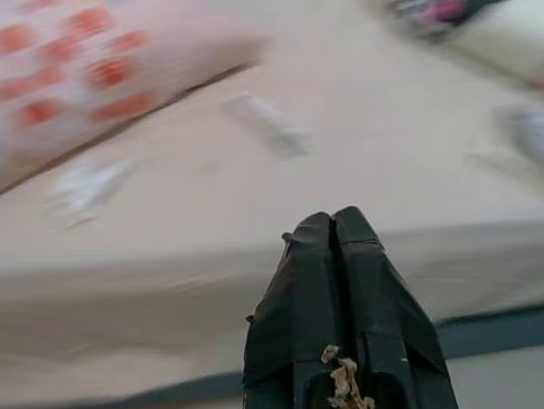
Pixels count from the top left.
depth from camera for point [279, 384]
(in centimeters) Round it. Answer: 7 cm.
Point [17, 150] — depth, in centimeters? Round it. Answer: 48 cm.
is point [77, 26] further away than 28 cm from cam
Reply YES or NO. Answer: YES.
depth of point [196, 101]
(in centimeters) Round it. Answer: 62 cm.
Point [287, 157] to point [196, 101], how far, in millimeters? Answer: 156 mm.
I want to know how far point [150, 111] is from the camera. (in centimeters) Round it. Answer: 60 cm.
